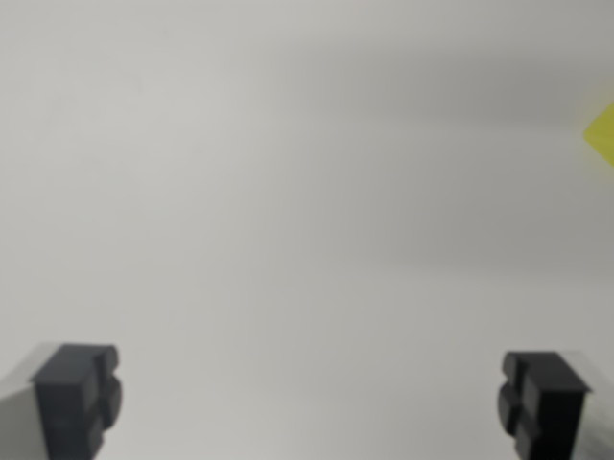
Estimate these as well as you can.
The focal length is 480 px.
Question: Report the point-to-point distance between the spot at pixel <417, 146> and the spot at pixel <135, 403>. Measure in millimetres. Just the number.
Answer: 375

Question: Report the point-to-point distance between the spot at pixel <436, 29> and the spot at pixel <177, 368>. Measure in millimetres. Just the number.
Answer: 387

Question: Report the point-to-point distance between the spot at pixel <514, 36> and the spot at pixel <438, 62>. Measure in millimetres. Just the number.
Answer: 61

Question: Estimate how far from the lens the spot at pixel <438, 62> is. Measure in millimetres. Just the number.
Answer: 390

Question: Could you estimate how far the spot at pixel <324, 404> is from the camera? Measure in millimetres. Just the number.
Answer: 495

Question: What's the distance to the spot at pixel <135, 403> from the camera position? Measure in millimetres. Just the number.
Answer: 496

